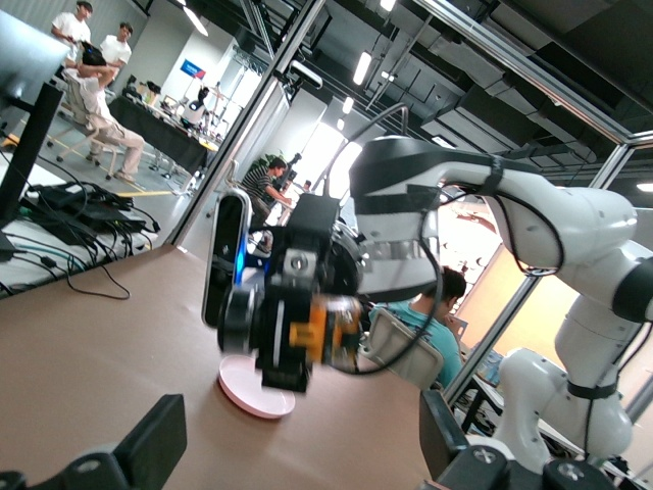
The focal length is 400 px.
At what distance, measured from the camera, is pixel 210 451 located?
0.64 meters

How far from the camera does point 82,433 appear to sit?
53.4 centimetres

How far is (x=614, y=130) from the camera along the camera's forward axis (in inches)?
51.70

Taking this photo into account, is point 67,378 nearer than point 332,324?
No

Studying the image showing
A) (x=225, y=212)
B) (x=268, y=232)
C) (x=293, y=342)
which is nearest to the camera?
(x=293, y=342)

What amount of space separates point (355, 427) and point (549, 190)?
2.461ft

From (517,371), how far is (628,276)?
1.373ft

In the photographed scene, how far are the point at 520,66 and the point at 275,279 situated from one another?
1.37 metres

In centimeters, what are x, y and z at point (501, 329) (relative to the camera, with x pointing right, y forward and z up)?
(68.1, 155.9, -31.6)

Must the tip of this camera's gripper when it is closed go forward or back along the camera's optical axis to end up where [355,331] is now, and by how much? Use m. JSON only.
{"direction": "forward", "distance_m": 0.140}

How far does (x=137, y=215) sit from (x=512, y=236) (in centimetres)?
123.0

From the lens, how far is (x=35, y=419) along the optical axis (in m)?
0.51

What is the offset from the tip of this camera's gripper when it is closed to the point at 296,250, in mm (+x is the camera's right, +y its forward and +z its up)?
(-15, 143, 61)

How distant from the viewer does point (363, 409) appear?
1101mm

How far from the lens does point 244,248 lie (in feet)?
1.10

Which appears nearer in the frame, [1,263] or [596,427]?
[596,427]

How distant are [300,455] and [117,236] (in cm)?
85.5

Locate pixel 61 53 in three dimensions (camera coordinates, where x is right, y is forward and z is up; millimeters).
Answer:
(-687, 1005, 502)

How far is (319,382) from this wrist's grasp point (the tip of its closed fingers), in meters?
0.99

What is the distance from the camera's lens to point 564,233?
18.75 inches

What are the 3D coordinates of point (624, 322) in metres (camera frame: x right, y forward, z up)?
(0.484, 0.642, -0.119)

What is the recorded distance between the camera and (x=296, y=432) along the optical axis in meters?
0.82

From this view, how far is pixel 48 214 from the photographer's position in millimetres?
1012

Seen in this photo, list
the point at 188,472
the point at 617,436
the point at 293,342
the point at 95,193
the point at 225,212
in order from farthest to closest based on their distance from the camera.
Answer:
the point at 95,193 > the point at 617,436 > the point at 188,472 > the point at 225,212 > the point at 293,342

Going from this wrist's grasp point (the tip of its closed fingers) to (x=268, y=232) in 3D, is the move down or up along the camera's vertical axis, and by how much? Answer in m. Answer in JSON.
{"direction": "up", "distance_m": 0.078}

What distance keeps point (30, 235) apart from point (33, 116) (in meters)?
0.27
